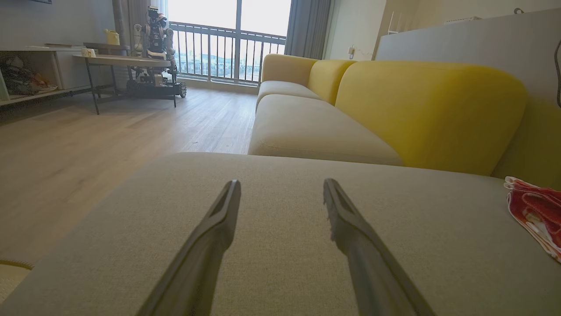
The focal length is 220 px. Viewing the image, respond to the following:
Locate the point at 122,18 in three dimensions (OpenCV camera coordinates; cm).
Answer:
(-189.3, -160.2, 252.5)

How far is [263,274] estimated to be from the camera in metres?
0.247

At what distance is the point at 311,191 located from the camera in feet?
1.325

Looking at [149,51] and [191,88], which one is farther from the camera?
[191,88]

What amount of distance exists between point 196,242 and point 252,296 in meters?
0.199

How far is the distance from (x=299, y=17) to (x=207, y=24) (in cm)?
138.6

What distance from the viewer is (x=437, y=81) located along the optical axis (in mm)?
726

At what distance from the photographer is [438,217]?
0.367 metres

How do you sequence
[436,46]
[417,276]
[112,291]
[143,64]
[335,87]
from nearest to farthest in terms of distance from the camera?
[112,291], [417,276], [436,46], [335,87], [143,64]

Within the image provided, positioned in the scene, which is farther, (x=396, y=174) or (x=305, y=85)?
(x=305, y=85)

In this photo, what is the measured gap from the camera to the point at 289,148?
2.441 ft

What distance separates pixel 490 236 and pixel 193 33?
3857 mm

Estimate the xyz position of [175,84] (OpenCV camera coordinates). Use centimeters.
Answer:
(-121.3, -78.5, 252.1)

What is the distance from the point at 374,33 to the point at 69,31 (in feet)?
9.553

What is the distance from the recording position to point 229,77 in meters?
3.496

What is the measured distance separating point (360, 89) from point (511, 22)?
65.9 centimetres

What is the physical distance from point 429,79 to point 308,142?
0.496 meters

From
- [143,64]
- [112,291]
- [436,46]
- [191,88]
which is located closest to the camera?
[112,291]

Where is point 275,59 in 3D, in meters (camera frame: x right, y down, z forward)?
(-0.048, -1.096, 2.596)

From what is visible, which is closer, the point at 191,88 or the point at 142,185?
the point at 142,185

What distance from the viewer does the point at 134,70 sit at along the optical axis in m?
2.392

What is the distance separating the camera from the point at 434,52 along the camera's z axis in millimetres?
1105

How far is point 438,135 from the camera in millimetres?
704
